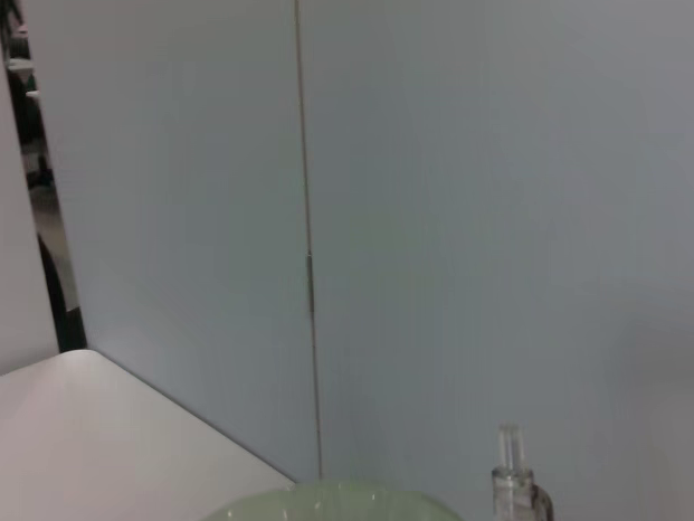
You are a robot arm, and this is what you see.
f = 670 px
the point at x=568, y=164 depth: 31.6 centimetres
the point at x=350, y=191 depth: 42.2 centimetres
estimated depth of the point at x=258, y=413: 58.0 centimetres
